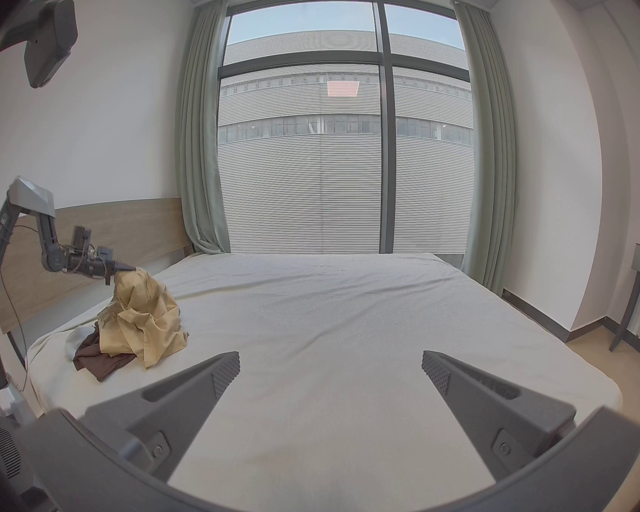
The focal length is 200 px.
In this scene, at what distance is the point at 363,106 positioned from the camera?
4.338ft

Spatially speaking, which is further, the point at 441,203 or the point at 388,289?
the point at 441,203

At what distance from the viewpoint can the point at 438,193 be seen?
4.428 ft

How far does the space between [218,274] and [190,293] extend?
0.806 feet

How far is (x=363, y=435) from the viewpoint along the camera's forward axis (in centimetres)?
26.8

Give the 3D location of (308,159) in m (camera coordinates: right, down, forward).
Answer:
(-0.094, -0.758, 1.449)

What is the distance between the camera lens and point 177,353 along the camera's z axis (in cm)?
46.4

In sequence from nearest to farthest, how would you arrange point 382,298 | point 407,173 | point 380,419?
point 380,419, point 382,298, point 407,173

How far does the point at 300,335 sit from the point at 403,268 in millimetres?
783

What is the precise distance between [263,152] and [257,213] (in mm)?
494

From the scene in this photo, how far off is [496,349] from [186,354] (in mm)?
885

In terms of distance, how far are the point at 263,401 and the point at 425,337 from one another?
0.467 meters

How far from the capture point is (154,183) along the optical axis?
1.127 meters

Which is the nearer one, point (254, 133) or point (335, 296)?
point (335, 296)

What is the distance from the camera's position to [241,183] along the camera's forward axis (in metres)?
1.503

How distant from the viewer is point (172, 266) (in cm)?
120.7

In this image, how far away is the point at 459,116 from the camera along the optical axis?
1171mm

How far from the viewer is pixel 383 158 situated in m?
1.383

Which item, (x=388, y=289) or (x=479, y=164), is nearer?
(x=388, y=289)

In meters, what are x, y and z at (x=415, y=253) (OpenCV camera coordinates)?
(0.727, -0.017, 1.405)

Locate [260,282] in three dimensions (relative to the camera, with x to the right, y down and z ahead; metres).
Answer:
(-0.297, 0.130, 0.959)

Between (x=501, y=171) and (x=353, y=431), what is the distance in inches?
73.68

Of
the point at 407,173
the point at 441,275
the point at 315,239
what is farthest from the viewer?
the point at 315,239
